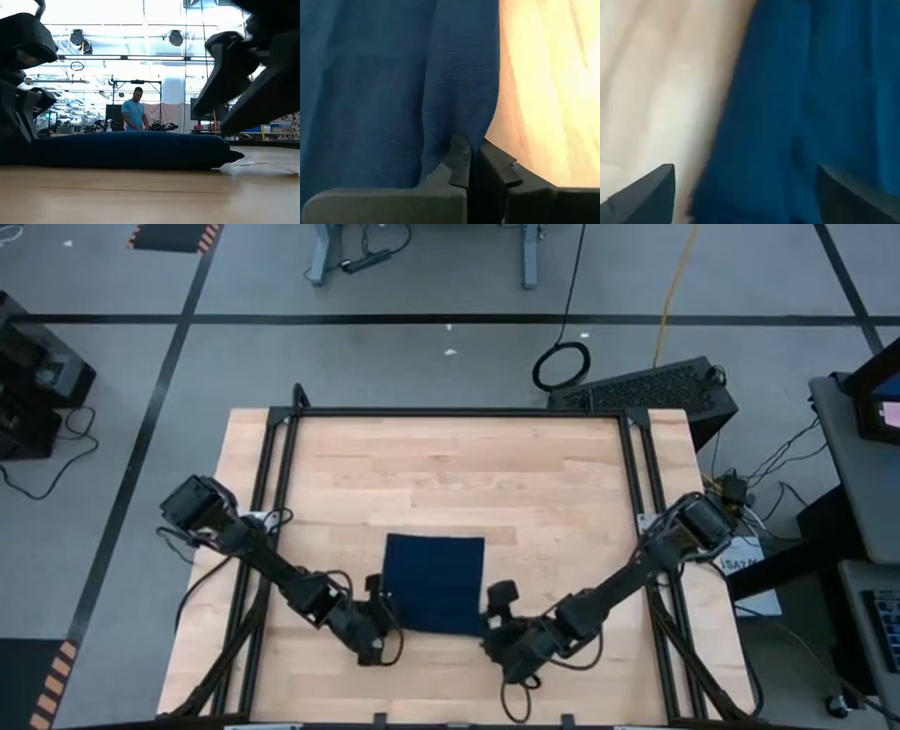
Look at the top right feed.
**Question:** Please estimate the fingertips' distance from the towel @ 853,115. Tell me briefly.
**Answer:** Distance is 12 cm.

